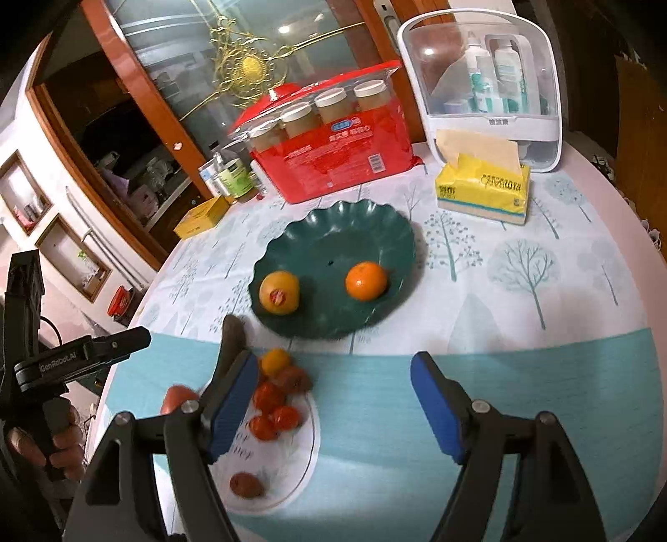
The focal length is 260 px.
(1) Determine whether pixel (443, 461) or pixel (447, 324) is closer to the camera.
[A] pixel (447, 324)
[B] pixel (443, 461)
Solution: B
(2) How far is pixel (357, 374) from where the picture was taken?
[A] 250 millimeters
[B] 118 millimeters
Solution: A
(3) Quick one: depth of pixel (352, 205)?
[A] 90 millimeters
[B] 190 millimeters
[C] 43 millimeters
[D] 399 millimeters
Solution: D
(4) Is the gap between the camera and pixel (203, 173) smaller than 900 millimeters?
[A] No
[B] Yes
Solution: B
